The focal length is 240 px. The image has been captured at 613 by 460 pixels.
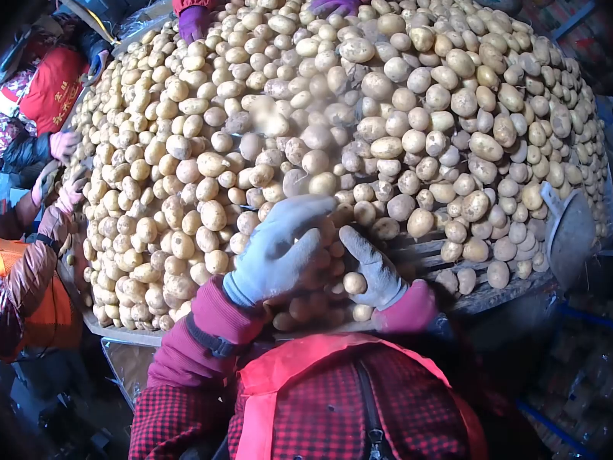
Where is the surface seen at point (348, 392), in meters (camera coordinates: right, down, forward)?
(0.033, 0.134, 0.160)

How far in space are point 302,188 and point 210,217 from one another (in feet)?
0.532

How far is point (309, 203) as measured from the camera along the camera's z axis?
26.6 centimetres

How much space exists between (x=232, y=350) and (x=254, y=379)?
73mm

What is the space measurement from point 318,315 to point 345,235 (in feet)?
0.580

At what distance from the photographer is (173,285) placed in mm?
358

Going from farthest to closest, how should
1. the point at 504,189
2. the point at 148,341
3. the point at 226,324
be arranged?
the point at 148,341 > the point at 504,189 > the point at 226,324

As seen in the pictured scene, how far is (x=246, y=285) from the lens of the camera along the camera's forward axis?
256 mm

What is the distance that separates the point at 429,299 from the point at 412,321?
4.1 cm

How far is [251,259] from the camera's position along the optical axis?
0.834 ft

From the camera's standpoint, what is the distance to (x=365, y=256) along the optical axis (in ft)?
0.938

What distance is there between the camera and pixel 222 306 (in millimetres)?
243

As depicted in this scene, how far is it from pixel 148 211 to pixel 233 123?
241mm

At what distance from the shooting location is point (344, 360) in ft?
0.719

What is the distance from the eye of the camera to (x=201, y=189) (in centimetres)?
36.7

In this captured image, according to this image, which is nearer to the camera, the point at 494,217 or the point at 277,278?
the point at 277,278

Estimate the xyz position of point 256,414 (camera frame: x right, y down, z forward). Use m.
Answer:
(-0.042, 0.145, 0.142)

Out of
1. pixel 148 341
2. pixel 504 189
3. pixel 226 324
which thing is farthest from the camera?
pixel 148 341

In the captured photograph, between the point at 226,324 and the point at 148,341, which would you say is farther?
the point at 148,341

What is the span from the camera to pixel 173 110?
39.2 cm

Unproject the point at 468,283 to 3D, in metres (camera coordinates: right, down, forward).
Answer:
(0.306, 0.101, 0.362)

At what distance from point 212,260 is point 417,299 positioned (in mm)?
321
